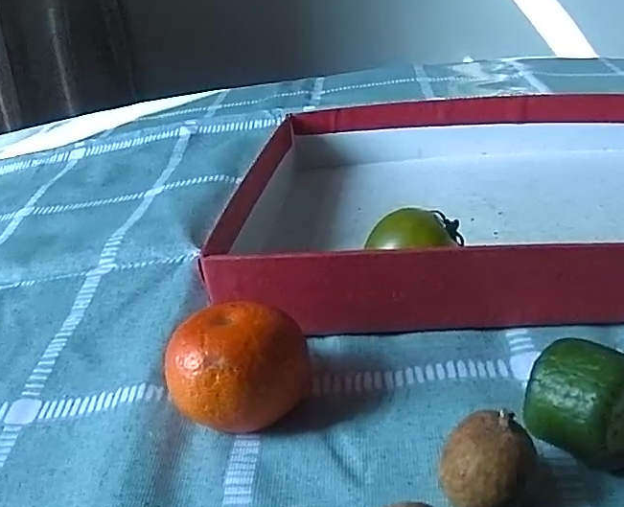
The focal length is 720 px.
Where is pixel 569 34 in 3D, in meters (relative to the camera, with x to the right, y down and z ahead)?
(0.406, -0.370, 1.079)

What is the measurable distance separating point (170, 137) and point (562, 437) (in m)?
0.405

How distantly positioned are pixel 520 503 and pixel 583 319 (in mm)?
94

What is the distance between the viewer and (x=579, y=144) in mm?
386

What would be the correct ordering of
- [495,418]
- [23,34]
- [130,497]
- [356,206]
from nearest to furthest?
[495,418]
[130,497]
[356,206]
[23,34]

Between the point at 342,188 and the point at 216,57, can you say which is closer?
the point at 342,188

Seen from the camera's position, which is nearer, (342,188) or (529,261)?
(529,261)

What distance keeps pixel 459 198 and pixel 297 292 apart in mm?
133

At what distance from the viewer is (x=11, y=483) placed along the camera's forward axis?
8.13 inches

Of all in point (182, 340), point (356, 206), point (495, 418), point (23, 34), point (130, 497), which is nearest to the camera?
point (495, 418)

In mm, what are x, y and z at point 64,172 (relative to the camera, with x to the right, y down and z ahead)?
(-179, -62, 497)

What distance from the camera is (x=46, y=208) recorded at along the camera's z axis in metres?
0.434

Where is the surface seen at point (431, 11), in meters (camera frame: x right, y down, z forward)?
(0.189, -0.410, 1.145)

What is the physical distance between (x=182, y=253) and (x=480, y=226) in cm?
13.8

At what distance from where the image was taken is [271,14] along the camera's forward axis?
123.0 centimetres

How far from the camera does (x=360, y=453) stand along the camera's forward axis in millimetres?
199

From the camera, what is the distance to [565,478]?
0.176 m

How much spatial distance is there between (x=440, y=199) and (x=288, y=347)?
16.3 cm

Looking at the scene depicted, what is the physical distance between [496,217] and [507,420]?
16.9 centimetres

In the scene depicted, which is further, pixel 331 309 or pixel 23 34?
pixel 23 34

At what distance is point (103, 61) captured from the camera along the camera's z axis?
1.303 m

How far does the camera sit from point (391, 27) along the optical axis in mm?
1177

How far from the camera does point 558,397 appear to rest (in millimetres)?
175
